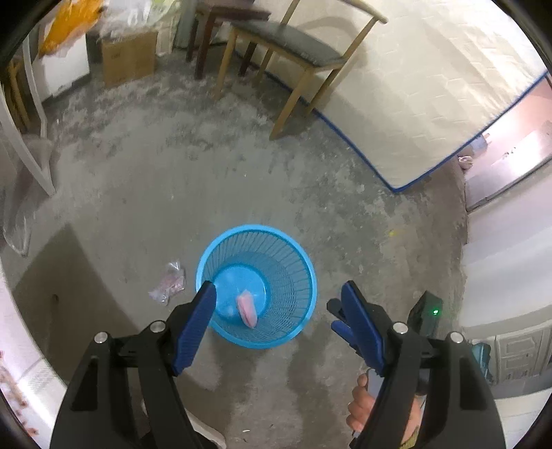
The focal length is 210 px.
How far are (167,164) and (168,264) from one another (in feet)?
1.166

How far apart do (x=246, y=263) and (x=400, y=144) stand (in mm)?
939

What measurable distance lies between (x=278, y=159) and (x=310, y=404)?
0.936 metres

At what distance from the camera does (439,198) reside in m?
1.406

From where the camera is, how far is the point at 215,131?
0.776m

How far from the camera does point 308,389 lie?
1.843 feet

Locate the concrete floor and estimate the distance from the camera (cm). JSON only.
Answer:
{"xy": [144, 193], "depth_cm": 59.3}

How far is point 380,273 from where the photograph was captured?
0.832 m

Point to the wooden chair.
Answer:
(286, 45)

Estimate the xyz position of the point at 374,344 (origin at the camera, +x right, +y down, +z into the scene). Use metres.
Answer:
(0.042, 0.047, 0.075)

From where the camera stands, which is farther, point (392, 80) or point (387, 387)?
point (392, 80)

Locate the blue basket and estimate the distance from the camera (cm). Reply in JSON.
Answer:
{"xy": [303, 276], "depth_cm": 48.1}

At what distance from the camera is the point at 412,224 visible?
1065 mm

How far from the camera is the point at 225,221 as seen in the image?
26.25 inches

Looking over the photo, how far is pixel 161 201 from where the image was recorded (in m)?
0.608

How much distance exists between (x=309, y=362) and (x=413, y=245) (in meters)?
0.847

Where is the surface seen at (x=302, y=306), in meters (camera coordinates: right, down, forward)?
(0.061, 0.168, 0.465)

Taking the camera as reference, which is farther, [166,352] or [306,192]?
[306,192]

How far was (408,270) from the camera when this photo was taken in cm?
91.8

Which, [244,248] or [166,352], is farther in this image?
[244,248]
